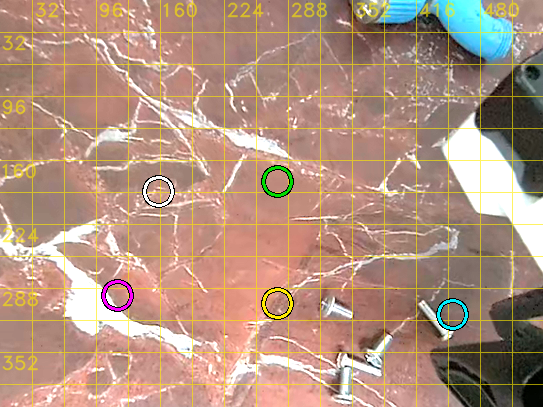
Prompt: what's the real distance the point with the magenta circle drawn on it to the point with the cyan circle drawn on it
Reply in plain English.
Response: That's roughly 171 millimeters.

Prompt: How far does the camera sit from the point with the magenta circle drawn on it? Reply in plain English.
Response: Close to 264 millimeters.

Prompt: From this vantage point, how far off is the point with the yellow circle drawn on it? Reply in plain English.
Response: The point with the yellow circle drawn on it sits about 278 millimeters away.

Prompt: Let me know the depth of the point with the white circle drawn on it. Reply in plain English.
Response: 278 millimeters.

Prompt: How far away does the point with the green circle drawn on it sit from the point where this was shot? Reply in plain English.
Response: Around 290 millimeters.

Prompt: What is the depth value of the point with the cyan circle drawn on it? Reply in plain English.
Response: It's 292 millimeters away.

